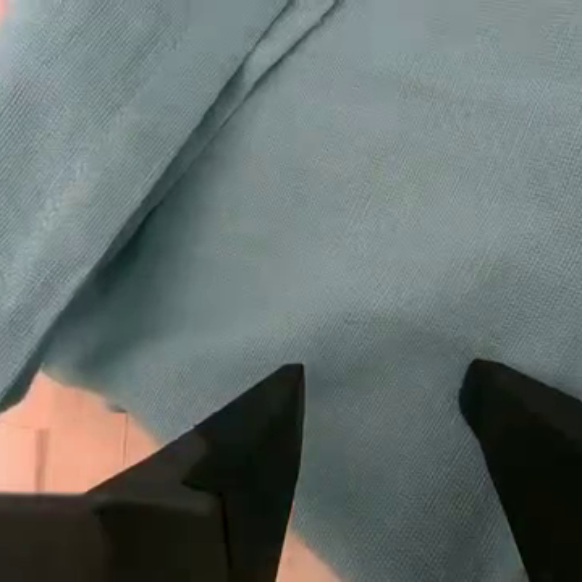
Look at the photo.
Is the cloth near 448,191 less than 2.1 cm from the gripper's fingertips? no
